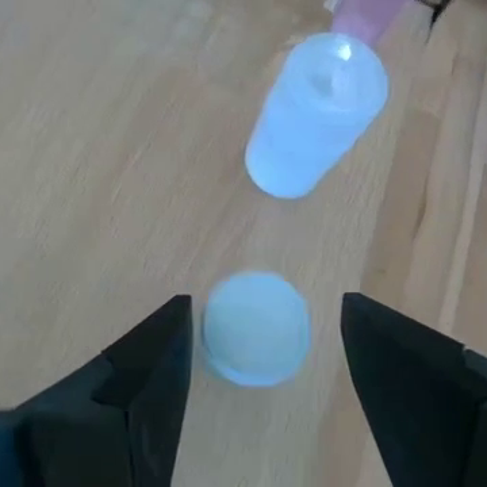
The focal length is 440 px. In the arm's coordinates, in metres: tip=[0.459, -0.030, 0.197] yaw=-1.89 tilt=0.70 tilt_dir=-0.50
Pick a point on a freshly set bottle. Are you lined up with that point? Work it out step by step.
Freshly set bottle: pixel (257, 326)
Where the gripper would land if lowered straight down: (271, 316)
Gap right in the picture ≈ -0.004 m
Gap up in the picture ≈ -0.003 m
Picture right, in the arm's axes = (cos(yaw), sin(yaw)) = (cos(-1.89), sin(-1.89)) = (-0.314, -0.949)
Picture up, in the arm's axes = (-sin(yaw), cos(yaw)) = (0.949, -0.314)
Move = gap right × picture right + gap up × picture up = -0.004 × (-0.314, -0.949) + (-0.003) × (0.949, -0.314) = (-0.002, 0.005) m
New position = tip + move = (0.459, -0.030) + (-0.002, 0.005) = (0.457, -0.025) m
Distance to move = √((-0.002)² + 0.005²) = 0.005 m
Lined up (within 0.02 m)? 0.005 < 0.02, so yes
